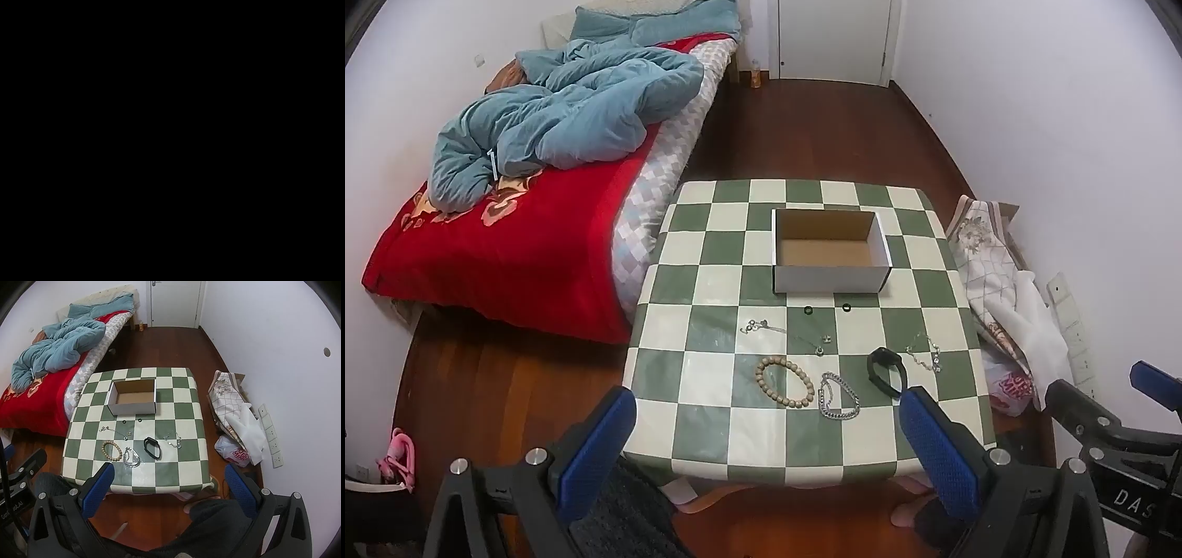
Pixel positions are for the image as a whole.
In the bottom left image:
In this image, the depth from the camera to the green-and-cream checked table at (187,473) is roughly 41.5 cm.
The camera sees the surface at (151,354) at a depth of 146.5 cm.
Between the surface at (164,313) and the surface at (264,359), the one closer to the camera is the surface at (264,359).
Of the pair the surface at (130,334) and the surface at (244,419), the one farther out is the surface at (130,334).
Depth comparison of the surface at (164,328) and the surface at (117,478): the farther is the surface at (164,328).
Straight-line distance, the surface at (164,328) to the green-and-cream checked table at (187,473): 247.5 cm.
